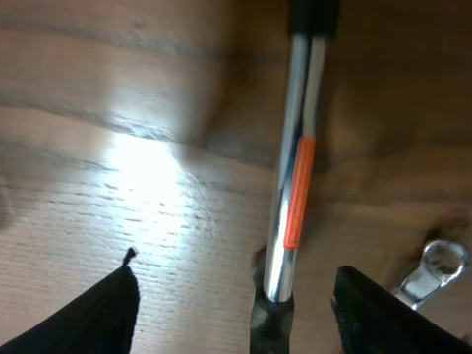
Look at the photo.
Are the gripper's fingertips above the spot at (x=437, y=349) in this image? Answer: yes
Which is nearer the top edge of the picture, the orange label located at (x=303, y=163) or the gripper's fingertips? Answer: the orange label located at (x=303, y=163)
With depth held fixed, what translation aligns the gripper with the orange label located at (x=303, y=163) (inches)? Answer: 0.7 to the right; 1.5 up
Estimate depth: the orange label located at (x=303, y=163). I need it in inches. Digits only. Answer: 3.4
